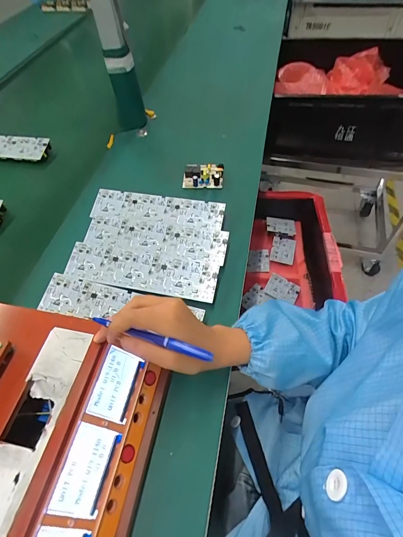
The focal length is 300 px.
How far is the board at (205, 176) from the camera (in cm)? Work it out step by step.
Edge pixels: (183, 176), (223, 176)
Physical span ≈ 8.0 cm
Apparent span = 223 - 183 = 40 px
Depth = focal length · physical span / apparent span = 300 · 8.0 / 40 = 60.0 cm
